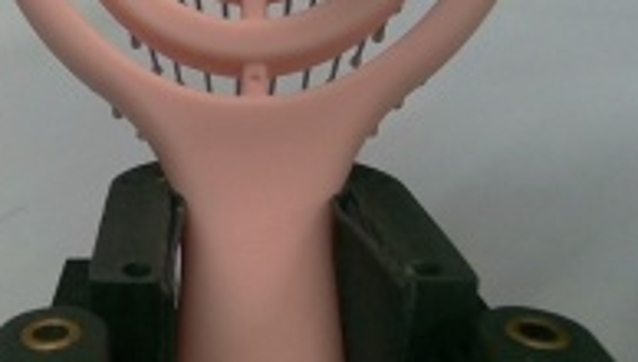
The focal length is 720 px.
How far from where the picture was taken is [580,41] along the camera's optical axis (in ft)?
1.104

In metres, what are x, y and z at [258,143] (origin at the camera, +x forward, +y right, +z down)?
(0.081, -0.007, -0.004)

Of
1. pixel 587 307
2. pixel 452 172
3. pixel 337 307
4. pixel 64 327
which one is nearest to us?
pixel 64 327

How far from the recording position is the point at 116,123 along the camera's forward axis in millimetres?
251

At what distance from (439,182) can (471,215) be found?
0.65 inches

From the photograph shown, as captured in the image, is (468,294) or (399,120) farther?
(399,120)

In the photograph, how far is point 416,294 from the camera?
7.1 centimetres

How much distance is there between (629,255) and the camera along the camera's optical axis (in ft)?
0.793

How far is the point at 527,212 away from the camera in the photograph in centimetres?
24.9

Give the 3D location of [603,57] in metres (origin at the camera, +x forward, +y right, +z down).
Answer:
(0.328, 0.116, -0.052)

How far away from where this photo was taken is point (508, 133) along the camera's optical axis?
280mm

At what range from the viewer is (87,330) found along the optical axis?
0.062m

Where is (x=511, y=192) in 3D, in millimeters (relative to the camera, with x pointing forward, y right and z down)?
(256, 62, 4)

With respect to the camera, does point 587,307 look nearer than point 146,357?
No

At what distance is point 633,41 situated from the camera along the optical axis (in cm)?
34.1

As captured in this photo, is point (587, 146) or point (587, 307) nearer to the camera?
point (587, 307)

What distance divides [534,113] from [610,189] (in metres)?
0.043

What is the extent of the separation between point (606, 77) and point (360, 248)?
0.266 meters

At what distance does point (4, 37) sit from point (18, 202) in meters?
0.100

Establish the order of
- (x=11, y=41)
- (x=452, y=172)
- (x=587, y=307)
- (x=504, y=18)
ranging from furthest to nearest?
(x=504, y=18) > (x=11, y=41) > (x=452, y=172) > (x=587, y=307)

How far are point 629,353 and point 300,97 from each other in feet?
0.543

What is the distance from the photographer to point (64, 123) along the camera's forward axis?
0.809 feet
